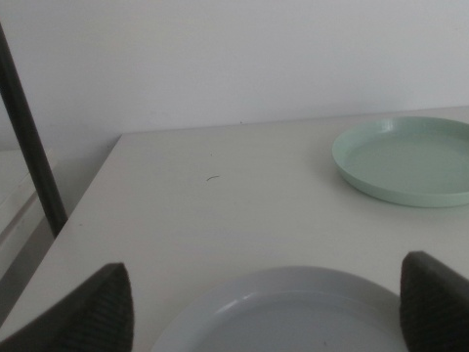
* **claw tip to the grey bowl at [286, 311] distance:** 22.4 centimeters
